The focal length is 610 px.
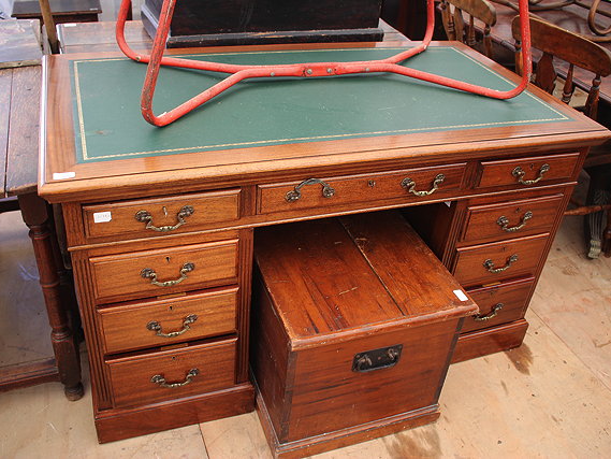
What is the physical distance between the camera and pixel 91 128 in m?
1.52

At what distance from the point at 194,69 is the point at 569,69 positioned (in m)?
1.56

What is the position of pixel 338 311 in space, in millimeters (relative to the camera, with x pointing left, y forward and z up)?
(-91, 1662, -222)

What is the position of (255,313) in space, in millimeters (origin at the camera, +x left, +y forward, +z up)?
(158, 1914, -262)

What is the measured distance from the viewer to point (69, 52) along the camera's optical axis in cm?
199

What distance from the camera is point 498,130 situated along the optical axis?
5.66 ft

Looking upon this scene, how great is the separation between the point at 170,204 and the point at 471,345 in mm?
1303

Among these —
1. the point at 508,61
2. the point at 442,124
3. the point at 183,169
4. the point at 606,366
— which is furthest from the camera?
the point at 508,61

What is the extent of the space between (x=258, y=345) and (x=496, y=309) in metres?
0.86

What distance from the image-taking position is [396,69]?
1.93 m

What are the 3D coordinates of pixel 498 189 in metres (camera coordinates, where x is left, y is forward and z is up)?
(-0.58, 1.82, 0.12)

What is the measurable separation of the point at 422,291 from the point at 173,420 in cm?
87

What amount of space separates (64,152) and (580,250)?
2406 millimetres

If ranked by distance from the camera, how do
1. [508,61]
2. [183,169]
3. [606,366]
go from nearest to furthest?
[183,169] → [606,366] → [508,61]

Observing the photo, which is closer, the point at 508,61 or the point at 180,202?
the point at 180,202

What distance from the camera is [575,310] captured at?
2.55 metres

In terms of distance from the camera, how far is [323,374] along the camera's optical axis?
1.68 metres

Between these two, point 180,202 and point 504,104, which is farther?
point 504,104

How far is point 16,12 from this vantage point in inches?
118

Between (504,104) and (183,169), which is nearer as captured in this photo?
(183,169)

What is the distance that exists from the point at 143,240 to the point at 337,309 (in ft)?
1.80

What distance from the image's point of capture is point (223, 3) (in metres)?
1.97

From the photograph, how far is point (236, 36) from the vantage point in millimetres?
2052
